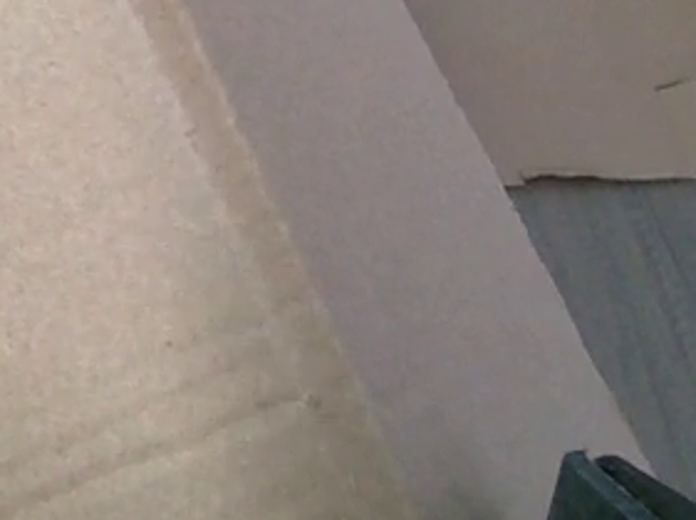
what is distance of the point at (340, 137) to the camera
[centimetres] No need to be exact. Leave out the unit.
11

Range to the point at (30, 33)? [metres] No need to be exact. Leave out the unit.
0.09

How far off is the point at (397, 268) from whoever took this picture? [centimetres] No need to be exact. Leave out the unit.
10

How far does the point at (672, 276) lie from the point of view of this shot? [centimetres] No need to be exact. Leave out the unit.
55

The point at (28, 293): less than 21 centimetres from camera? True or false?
True.

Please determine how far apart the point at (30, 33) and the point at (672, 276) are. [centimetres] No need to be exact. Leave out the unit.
50

